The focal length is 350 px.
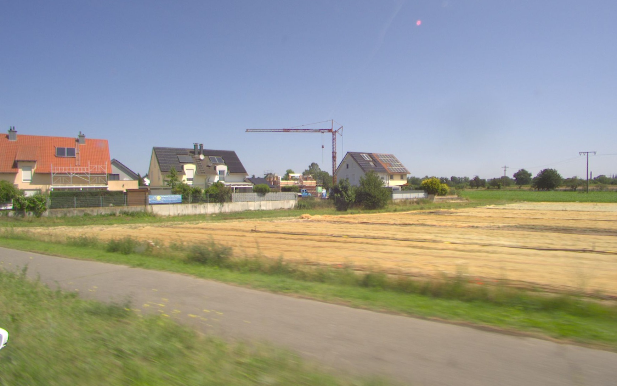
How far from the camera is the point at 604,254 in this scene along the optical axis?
14.0m

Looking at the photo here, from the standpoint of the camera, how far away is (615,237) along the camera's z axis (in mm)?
19356

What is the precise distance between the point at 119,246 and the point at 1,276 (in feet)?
15.8

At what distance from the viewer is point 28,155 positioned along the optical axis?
151 feet

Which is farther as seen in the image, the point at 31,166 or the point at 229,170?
the point at 229,170

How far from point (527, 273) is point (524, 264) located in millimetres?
2138

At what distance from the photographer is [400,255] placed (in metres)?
13.7

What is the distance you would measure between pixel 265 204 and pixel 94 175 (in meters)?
23.8

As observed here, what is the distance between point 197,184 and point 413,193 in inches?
1674

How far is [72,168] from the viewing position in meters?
48.1

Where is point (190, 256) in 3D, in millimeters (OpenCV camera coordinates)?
(-3495, 1796, 10347)

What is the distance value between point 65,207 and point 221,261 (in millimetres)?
39569

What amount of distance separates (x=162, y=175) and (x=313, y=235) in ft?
139

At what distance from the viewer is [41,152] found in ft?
158

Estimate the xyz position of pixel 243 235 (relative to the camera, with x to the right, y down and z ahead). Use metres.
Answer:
(-3.88, 2.43, 20.98)

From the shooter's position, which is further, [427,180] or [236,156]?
[427,180]

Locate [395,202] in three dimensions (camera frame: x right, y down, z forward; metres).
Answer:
(17.15, 1.76, 68.34)

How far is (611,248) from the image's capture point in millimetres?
15448

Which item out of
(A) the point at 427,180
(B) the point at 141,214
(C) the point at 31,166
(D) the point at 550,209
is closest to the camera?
(B) the point at 141,214

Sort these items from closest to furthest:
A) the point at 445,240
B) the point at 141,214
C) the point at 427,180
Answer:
the point at 445,240 → the point at 141,214 → the point at 427,180

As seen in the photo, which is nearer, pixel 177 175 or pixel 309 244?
pixel 309 244

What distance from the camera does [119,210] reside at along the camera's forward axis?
140ft

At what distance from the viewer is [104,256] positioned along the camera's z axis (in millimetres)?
11048
